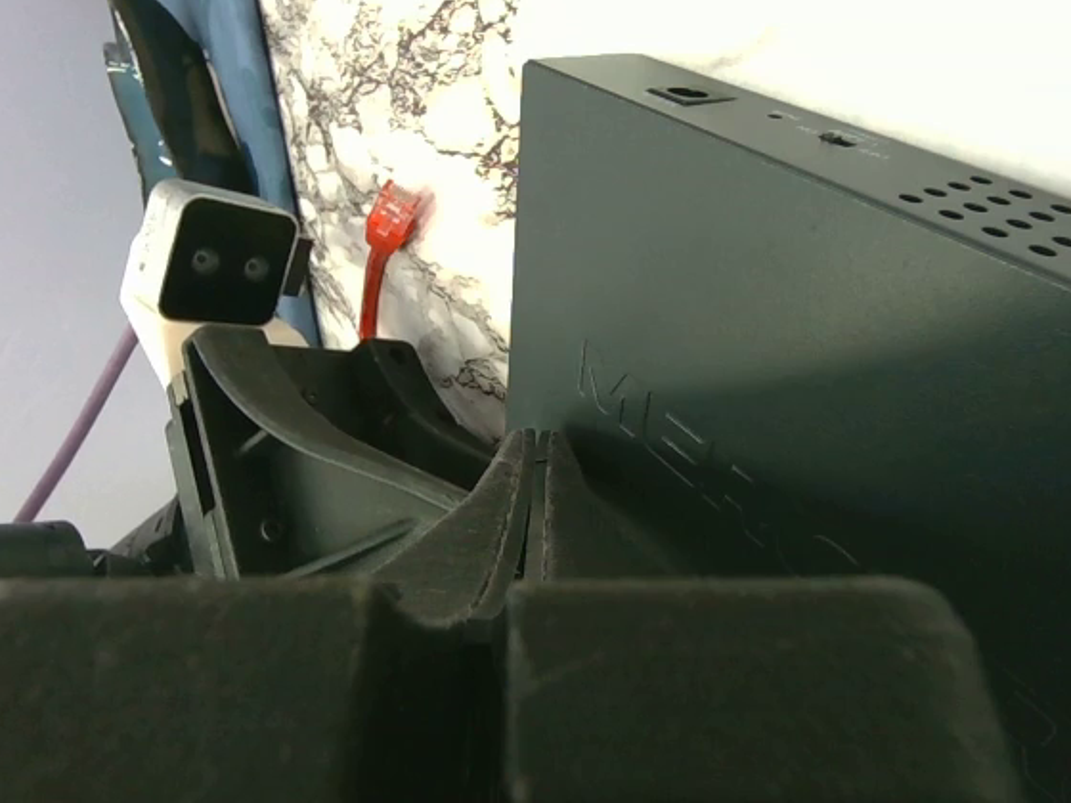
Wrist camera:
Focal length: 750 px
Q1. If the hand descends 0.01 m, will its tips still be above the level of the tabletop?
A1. Yes

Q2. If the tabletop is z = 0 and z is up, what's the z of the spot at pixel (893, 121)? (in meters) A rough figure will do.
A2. Roughly 0.00 m

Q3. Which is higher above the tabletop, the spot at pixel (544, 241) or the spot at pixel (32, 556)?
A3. The spot at pixel (32, 556)

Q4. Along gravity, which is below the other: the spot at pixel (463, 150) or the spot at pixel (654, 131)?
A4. The spot at pixel (463, 150)

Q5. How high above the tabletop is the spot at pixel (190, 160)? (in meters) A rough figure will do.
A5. Roughly 0.03 m

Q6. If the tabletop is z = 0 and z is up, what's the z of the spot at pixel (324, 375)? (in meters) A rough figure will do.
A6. Roughly 0.04 m

